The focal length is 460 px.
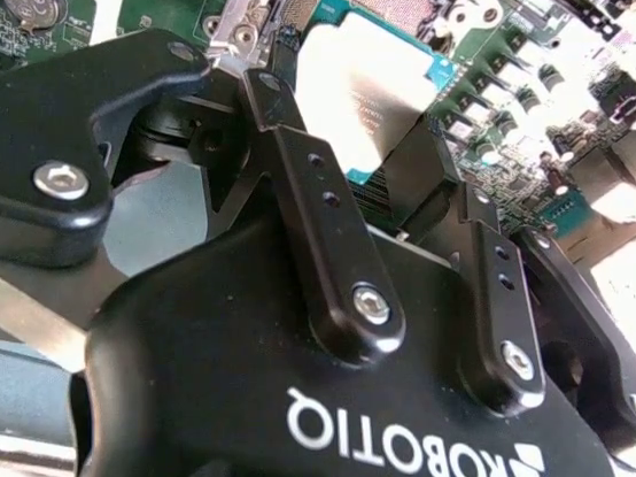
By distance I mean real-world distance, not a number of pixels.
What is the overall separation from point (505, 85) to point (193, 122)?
0.499 ft

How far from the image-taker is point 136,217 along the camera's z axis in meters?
0.188

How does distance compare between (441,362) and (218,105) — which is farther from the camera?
(218,105)

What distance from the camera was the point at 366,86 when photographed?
129 millimetres

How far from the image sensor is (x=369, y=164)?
14.9 centimetres

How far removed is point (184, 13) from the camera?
0.179m

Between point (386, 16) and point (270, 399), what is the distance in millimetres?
166

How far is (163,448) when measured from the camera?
44mm

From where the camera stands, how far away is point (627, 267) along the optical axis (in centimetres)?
22.0

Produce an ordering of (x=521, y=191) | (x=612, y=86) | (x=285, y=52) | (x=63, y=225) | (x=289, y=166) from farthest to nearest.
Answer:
(x=521, y=191) > (x=612, y=86) > (x=285, y=52) > (x=289, y=166) > (x=63, y=225)

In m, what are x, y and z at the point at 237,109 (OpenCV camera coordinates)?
(-0.017, -0.028, 0.098)

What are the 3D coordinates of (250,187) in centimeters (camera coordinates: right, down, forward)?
(-1.3, -1.0, 8.7)

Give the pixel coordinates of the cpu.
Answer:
[371,84]

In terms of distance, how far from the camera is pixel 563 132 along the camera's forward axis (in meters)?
0.219

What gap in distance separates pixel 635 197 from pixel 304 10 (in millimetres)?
169

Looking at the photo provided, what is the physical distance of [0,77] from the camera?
0.066m

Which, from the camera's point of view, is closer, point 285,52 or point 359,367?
point 359,367
